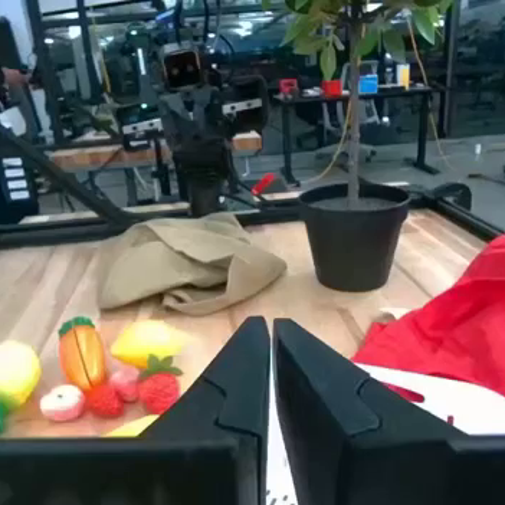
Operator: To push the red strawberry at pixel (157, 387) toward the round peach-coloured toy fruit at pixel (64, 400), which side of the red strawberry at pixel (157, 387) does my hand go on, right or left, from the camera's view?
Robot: Right.
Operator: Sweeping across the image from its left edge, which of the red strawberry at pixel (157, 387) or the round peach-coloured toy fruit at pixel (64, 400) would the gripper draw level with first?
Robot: The round peach-coloured toy fruit.
